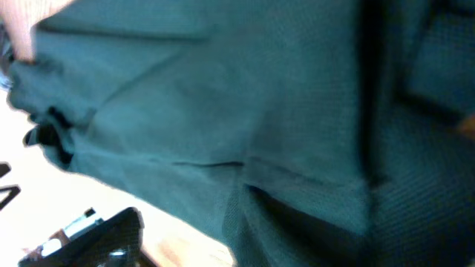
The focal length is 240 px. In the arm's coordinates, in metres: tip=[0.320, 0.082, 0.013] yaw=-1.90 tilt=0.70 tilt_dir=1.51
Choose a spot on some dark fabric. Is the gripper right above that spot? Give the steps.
Dark fabric: pixel (230, 111)
Going straight down, the gripper lands at: (264, 190)
Offset right in the picture ≈ -0.023 m
Offset up in the picture ≈ 0.031 m
Picture right, in the arm's axes = (cos(yaw), sin(yaw)) = (cos(-1.90), sin(-1.90)) = (-0.323, -0.946)
Picture up, in the arm's axes = (-sin(yaw), cos(yaw)) = (0.946, -0.323)
Move = offset right * picture right + offset up * picture up = -0.023 * (-0.323, -0.946) + 0.031 * (0.946, -0.323) = (0.037, 0.012) m
New position = tip + move = (0.320, 0.082) + (0.037, 0.012) = (0.357, 0.094) m
Length of the move = sqrt(0.037^2 + 0.012^2) = 0.039 m
Lined up (within 0.02 m)? 0.039 >= 0.02, so no
